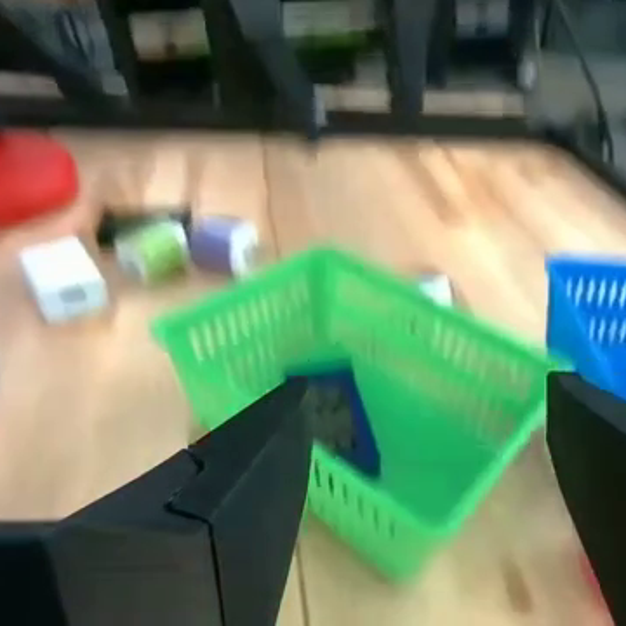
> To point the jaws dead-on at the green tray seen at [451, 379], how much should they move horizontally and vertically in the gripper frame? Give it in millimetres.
Right: 19 mm, down: 73 mm
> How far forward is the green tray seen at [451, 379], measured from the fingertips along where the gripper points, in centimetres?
14.7 cm
